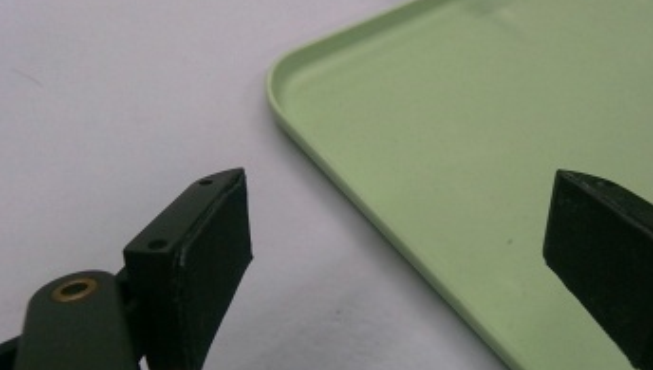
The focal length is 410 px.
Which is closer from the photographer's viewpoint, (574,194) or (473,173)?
(574,194)

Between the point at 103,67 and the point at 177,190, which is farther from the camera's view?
the point at 103,67

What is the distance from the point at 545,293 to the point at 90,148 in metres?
0.208

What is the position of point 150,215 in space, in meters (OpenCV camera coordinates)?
(-0.072, 0.013, 0.176)

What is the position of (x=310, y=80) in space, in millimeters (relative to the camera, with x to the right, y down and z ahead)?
(-8, -55, 219)

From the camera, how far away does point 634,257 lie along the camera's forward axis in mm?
69

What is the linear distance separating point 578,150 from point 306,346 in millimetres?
172

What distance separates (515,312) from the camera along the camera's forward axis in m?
0.157

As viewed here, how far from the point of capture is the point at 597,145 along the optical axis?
0.703 feet

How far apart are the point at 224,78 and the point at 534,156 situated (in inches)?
6.58

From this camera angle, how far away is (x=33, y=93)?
8.19 inches

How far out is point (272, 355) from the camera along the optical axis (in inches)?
5.83

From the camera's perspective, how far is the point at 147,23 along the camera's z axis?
24.3 centimetres

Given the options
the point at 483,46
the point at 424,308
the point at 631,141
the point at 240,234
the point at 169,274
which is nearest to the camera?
the point at 169,274

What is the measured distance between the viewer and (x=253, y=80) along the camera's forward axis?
224 mm

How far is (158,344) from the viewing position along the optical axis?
0.071 metres

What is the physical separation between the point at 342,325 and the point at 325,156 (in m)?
0.074

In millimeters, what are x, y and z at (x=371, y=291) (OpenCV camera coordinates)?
(18, 43, 164)

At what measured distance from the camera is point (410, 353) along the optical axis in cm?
15.1

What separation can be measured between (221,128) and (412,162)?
94mm

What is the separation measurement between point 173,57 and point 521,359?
0.219m

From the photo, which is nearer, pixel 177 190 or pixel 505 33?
pixel 177 190

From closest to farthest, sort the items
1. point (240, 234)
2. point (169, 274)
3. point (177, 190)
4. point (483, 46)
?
point (169, 274)
point (240, 234)
point (177, 190)
point (483, 46)
